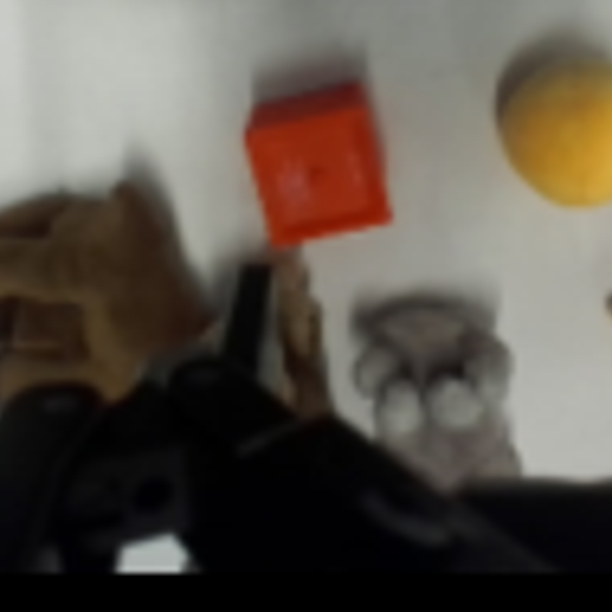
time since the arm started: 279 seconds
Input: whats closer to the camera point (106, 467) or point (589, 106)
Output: point (106, 467)
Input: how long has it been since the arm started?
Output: it's been 279 seconds since the arm started.
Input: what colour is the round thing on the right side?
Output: yellow
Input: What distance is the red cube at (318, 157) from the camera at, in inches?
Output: 13 inches
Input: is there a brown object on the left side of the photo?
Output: yes, there's a brown object over on the left.
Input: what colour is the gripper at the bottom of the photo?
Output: black
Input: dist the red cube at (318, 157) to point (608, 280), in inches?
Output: 7 inches
